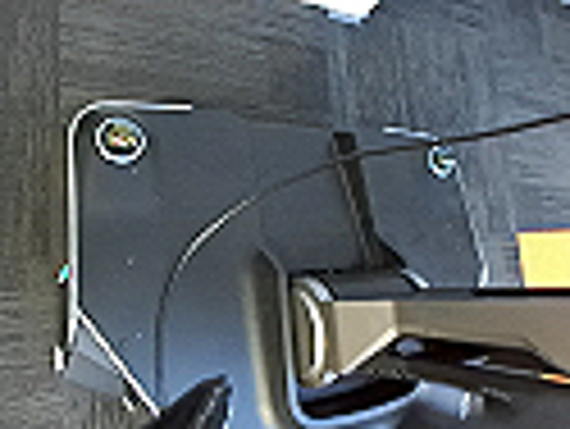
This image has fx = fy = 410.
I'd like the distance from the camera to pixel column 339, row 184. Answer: Depth: 26.2 in.
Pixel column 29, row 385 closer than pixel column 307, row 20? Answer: Yes.
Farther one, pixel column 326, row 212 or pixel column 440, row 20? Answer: Pixel column 440, row 20 is further away.
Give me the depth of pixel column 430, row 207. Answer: That's 27.6 in.
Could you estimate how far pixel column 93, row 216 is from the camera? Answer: Its depth is about 17.4 in.
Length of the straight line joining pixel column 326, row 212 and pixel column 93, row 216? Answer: Approximately 13.0 in.
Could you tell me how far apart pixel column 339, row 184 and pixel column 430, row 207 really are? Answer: Approximately 6.6 in.
